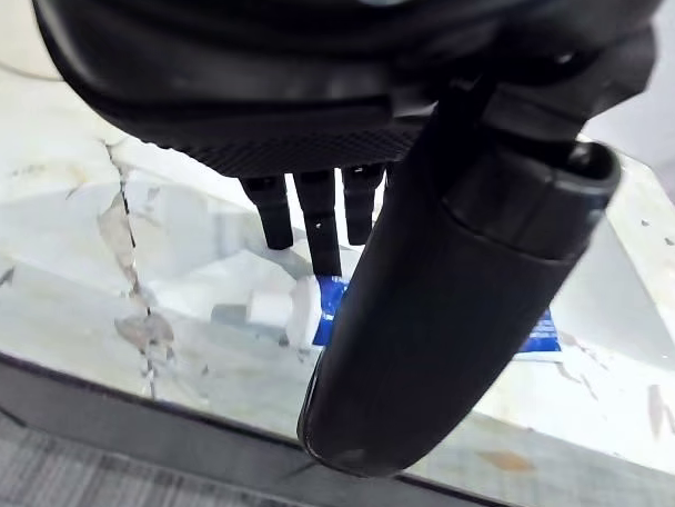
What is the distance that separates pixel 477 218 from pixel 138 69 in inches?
2.13

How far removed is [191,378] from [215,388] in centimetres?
1.4

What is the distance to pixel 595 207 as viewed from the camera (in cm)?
4.8

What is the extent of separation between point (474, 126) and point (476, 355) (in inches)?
1.49

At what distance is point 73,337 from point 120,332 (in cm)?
2.7

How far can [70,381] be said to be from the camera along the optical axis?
0.191 m

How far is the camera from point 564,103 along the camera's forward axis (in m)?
0.046

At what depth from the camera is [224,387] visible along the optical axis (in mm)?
180

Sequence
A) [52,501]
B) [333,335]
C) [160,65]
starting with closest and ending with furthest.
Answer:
[160,65] < [333,335] < [52,501]

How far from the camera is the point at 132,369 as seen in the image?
0.574 feet

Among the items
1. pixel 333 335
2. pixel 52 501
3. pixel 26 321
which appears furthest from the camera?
pixel 52 501

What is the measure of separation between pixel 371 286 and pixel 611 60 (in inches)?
1.84

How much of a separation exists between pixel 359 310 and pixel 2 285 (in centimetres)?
17.1

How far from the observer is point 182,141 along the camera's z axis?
0.218 feet

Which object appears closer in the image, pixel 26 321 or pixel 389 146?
pixel 389 146

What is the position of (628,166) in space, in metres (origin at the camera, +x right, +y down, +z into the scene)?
(0.487, -0.145, 0.555)

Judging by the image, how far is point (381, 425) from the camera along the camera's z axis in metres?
0.070

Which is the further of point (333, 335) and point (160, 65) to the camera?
point (333, 335)

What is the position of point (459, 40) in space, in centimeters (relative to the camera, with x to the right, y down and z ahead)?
(1.6, -2.8, 4.6)

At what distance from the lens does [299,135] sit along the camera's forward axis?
6.6 cm

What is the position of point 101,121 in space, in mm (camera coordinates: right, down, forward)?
(-132, -73, 197)

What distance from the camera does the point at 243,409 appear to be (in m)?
0.193
